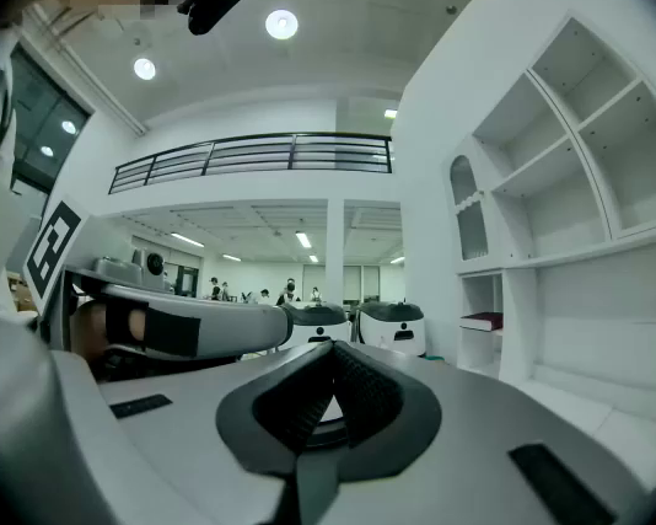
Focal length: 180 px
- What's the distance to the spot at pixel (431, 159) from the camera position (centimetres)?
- Its depth is about 143.4 cm.
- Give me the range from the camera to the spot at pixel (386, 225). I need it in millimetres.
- About 3584 mm from the camera.
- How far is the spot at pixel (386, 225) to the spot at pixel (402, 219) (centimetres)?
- My estimate is 130.6 cm.
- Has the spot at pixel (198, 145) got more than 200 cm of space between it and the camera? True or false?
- True.
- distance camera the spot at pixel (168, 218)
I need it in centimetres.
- 336.0 cm, roughly.
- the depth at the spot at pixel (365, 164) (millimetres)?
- The depth is 2622 mm.
